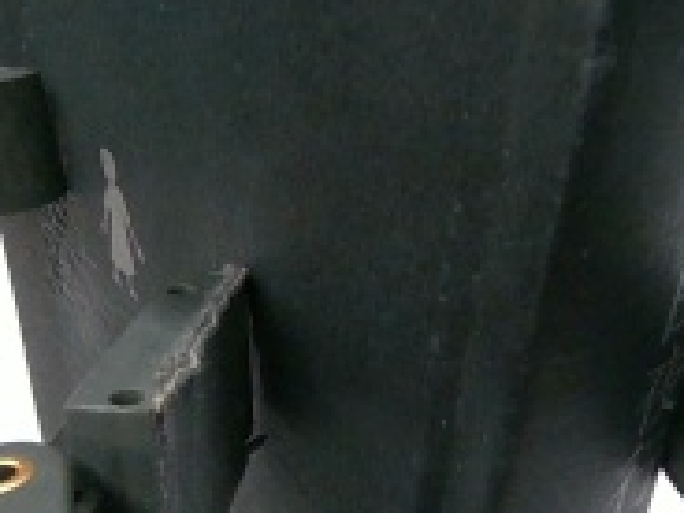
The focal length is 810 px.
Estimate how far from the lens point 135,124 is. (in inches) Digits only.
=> 4.6
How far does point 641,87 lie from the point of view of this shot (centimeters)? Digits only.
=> 6.7
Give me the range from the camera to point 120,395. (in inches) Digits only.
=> 2.8
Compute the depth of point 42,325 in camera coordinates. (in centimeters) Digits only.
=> 17.7
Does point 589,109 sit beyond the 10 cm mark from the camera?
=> no
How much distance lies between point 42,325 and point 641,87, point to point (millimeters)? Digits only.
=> 144
